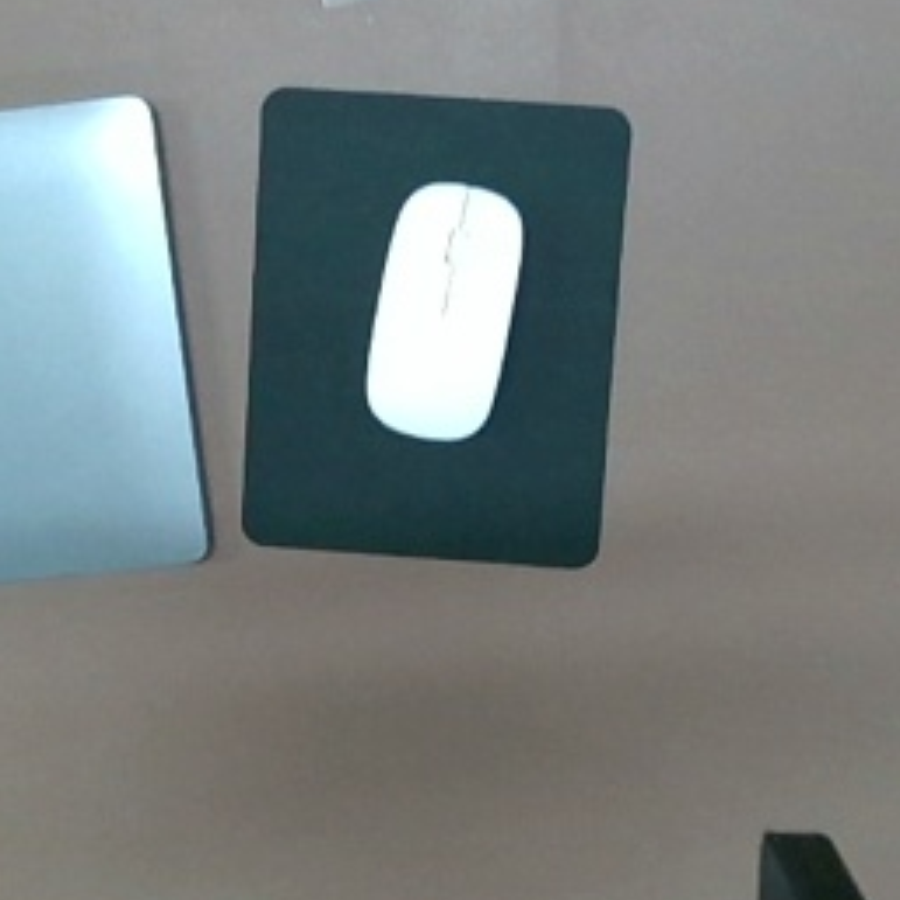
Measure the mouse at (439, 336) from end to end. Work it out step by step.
Physical span ≈ 11.4 cm
Edges: (419, 439), (469, 188)
Span in pixels = √((469 - 419)² + (439 - 188)²) = 256 px
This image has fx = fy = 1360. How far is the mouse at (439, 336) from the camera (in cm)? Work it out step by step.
Distance = focal length · physical span / span in pixels = 1360 · 11.4 / 256 = 60.6 cm
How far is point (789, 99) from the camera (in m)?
0.59
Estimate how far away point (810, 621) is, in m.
0.62
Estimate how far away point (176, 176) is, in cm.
60.5
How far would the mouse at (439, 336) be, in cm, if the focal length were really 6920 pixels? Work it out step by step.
Distance = focal length · physical span / span in pixels = 6920 · 11.4 / 256 = 308.2 cm
